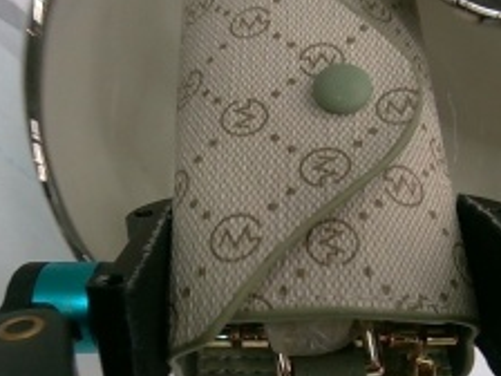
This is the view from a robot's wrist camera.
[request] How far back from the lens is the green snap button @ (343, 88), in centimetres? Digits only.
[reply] 9.7
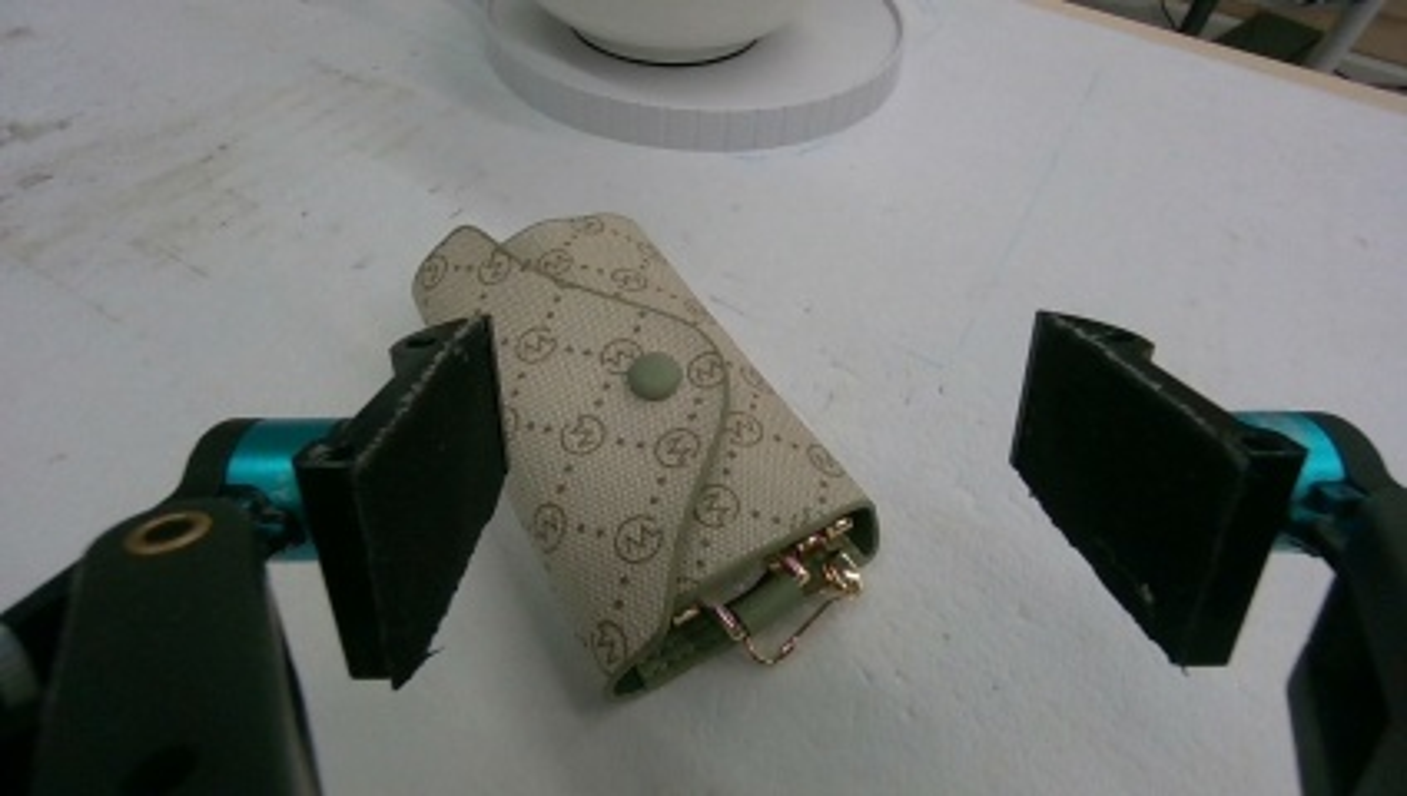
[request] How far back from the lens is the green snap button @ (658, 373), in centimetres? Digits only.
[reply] 13.3
